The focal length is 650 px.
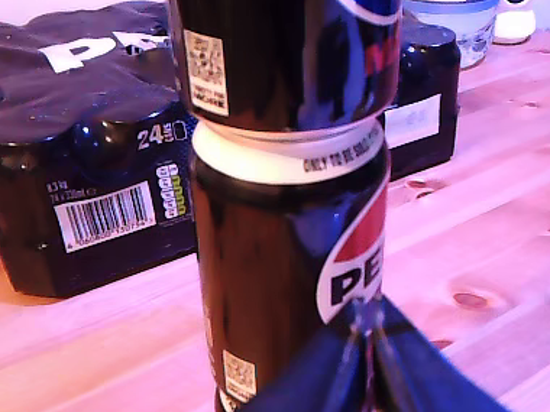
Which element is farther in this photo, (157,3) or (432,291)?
(157,3)

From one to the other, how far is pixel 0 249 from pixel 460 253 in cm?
32.3

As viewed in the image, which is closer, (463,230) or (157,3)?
(463,230)

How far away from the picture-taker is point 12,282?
1.555ft

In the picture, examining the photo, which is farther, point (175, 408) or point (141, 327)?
point (141, 327)

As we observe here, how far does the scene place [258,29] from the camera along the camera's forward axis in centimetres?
15.4

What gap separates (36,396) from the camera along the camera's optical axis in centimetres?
40.5

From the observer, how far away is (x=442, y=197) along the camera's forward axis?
556mm

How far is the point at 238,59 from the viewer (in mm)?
161

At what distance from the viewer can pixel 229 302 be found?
21.1 cm

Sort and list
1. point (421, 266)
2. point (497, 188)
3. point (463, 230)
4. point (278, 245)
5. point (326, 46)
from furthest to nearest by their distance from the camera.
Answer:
point (497, 188) → point (463, 230) → point (421, 266) → point (278, 245) → point (326, 46)

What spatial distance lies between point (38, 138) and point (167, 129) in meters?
0.079

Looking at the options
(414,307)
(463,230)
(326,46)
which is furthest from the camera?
(463,230)

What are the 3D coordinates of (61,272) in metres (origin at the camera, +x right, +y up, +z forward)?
(-0.141, -0.044, 0.460)

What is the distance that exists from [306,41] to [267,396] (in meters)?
0.091

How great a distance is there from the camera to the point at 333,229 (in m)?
0.188

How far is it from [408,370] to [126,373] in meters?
0.344

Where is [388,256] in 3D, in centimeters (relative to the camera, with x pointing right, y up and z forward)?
(8.6, -3.9, 49.2)

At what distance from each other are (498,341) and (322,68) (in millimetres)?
313

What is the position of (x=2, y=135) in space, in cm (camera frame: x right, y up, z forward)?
(-16.7, 4.4, 42.4)

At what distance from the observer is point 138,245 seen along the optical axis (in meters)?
0.477

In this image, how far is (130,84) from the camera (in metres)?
0.479

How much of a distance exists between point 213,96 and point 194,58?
0.010m
